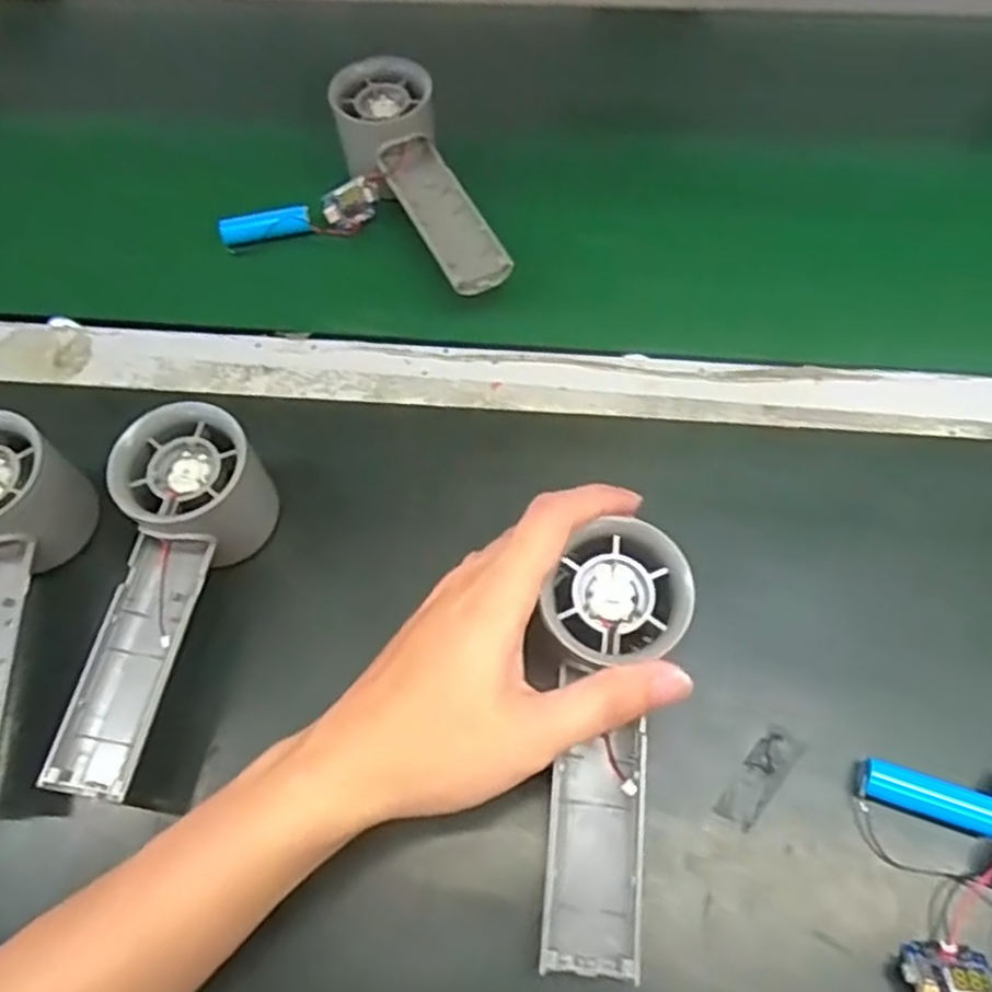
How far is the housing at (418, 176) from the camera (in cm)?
44.2
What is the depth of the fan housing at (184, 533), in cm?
33.1
